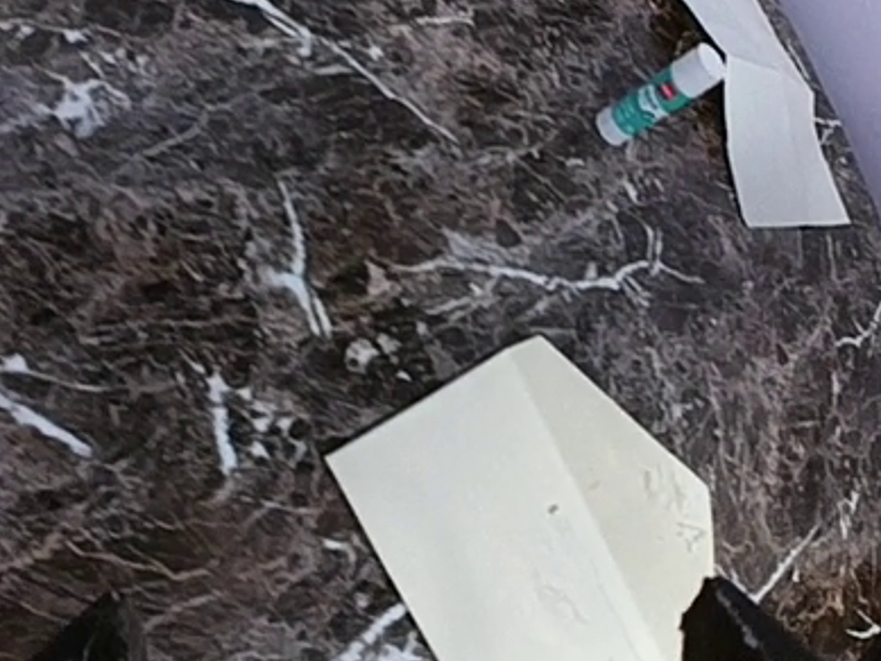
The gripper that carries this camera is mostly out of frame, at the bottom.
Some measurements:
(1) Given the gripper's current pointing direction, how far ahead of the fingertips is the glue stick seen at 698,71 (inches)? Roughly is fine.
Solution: About 14 inches.
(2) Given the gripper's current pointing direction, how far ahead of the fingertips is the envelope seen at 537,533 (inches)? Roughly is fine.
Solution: About 7 inches.
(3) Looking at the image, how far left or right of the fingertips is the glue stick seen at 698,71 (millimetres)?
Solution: Roughly 163 millimetres right for the glue stick seen at 698,71.
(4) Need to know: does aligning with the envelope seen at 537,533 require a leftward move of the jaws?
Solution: No.
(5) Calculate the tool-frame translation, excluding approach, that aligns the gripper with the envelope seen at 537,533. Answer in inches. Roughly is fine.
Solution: The sideways and vertical offset from the gripper's axis to the envelope seen at 537,533 is 2 inches right and 7 inches down.
